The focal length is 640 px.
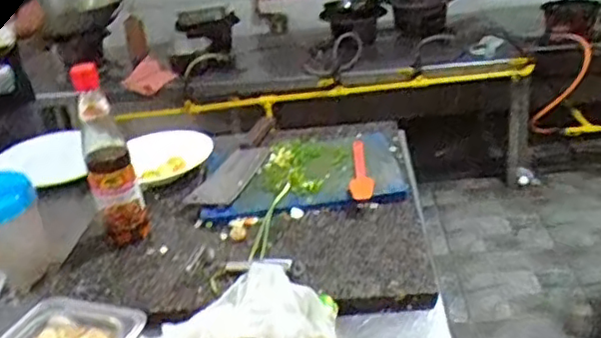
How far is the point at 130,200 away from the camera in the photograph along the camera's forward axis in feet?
3.294

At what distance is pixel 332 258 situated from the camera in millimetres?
944

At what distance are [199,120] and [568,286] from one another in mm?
1608

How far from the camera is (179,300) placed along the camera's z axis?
0.897 meters

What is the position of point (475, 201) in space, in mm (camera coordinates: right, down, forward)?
(788, 146, 2861)

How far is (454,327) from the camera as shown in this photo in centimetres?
221.7

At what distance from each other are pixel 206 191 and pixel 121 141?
210 mm

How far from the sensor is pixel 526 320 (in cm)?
222.8

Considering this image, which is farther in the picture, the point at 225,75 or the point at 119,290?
the point at 225,75

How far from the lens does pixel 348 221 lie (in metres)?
1.021

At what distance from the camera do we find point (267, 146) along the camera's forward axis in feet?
4.035

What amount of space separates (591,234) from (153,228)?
2215 mm

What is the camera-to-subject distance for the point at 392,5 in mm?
2635

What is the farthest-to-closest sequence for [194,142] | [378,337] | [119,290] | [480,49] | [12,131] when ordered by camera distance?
[480,49]
[12,131]
[194,142]
[119,290]
[378,337]

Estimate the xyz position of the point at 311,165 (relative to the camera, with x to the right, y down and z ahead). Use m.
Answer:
(0.021, -0.006, 1.156)

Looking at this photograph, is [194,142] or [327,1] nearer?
[194,142]

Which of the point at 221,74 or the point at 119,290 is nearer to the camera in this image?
the point at 119,290

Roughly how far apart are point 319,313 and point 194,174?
573mm

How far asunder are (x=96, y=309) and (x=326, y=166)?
1.672 ft

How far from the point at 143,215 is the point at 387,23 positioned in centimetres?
191.7

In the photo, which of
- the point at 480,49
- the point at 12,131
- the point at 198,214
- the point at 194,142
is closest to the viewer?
the point at 198,214

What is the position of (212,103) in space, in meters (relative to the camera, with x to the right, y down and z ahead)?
(-0.360, -0.267, 2.594)

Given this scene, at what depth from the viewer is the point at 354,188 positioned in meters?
1.055
